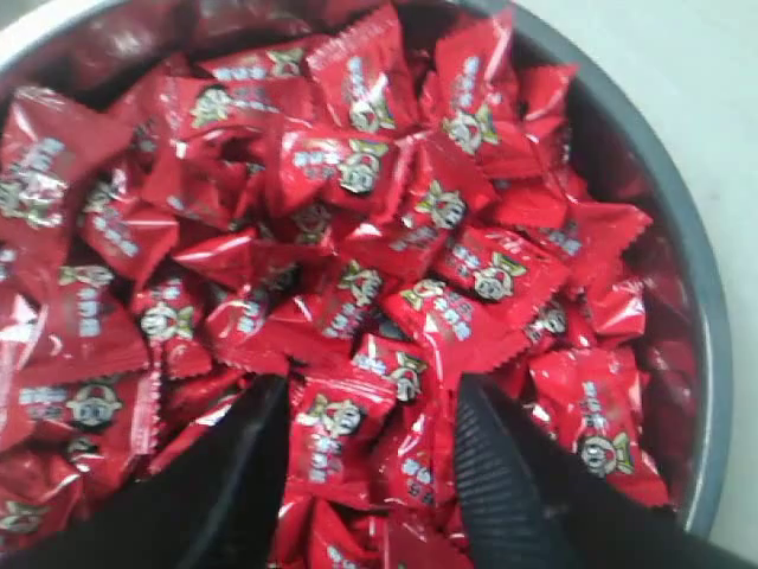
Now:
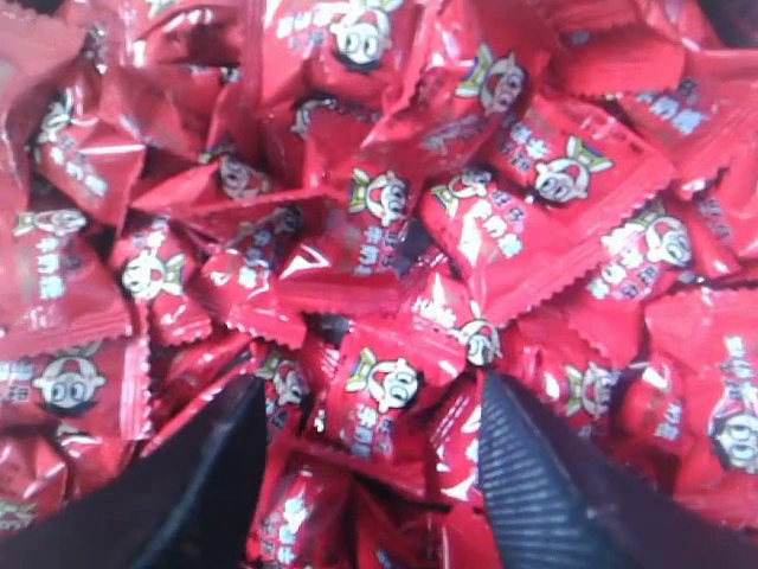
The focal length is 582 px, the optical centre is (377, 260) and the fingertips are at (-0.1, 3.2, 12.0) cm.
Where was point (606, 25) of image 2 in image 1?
[522, 176]
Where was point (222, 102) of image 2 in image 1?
[248, 187]
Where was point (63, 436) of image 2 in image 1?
[74, 453]
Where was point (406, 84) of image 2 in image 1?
[388, 204]
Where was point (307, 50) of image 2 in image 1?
[320, 181]
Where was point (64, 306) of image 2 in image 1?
[98, 343]
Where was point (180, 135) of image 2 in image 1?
[216, 209]
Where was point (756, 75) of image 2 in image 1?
[613, 220]
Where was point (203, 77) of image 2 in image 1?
[233, 169]
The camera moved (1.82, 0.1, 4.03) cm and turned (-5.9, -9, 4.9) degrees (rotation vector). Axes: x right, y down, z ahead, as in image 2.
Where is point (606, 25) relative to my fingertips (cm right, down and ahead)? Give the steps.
Same point in image 1: (522, 176)
Lens distortion: small
Corrected for the turn = (522, 176) rotated by (5.9, 9, -4.9) degrees = (617, 90)
Shift in y = 90 - 25 = 65 px
Pixels from centre = 90 - 260 = -170 px
Depth = (focal length * move down - pixels from centre * move ahead) / shift = (582 * 0.1 - (-170) * 4.03) / 65 = (58.2 - (-685.1)) / 65 = 743.3 / 65 = 11.4 cm
Right of the camera = (x - centre x) * depth / focal length = (606 - 377) * 11.4 / 582 = 4.5 cm
Down from the camera = (y - centre y) * depth / focal length = (25 - 260) * 11.4 / 582 = -4.6 cm
Offset = (right, down, depth) - fingertips = (4.5, -4.6, 11.4) - (-0.1, 3.2, 12.0) = (4.6, -7.8, -0.6) cm
Would closing now pinch that exact spot? no
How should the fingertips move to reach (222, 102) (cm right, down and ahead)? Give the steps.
Same point in image 1: (248, 187)
Lens distortion: small
Corrected for the turn = (248, 187) rotated by (5.9, 9, -4.9) degrees = (332, 135)
Shift in x = 332 - 222 = 110 px
Pixels from centre = 332 - 377 = -45 px
Depth = (focal length * move right - pixels from centre * move ahead) / shift = (582 * 1.82 - (-45) * 4.03) / 110 = (1059.24 - (-181.35)) / 110 = 1240.59 / 110 = 11.3 cm
Right of the camera = (x - centre x) * depth / focal length = (222 - 377) * 11.3 / 582 = -3.0 cm
Down from the camera = (y - centre y) * depth / focal length = (102 - 260) * 11.3 / 582 = -3.1 cm
Offset = (right, down, depth) - fingertips = (-3.0, -3.1, 11.3) - (-0.1, 3.2, 12.0) = (-2.9, -6.3, -0.7) cm
Would closing now pinch that exact spot? no
